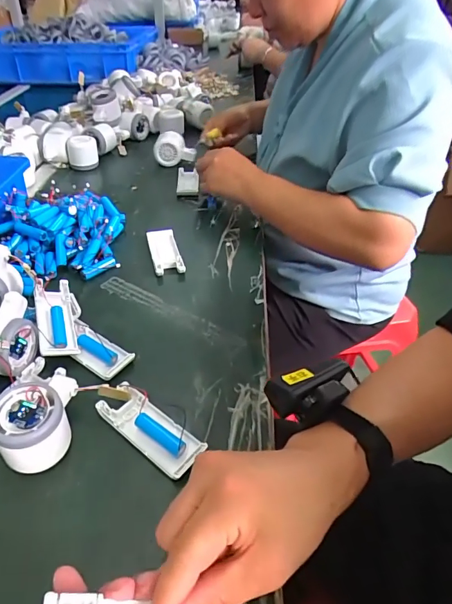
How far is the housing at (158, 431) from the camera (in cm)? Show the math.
Edges: (99, 400), (186, 472)
Physical size ≈ 9.9 cm
Apparent size = √((186 − 99)² + (472 − 400)²) = 113 px
Focal length ≈ 410 px
Distance = focal length × physical size / apparent size = 410 × 9.9 / 113 = 35.9 cm
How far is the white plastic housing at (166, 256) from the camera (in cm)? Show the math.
Edges: (151, 231), (162, 276)
Physical size ≈ 6.5 cm
Apparent size = √((162 − 151)² + (276 − 231)²) = 46 px
Distance = focal length × physical size / apparent size = 410 × 6.5 / 46 = 57.9 cm
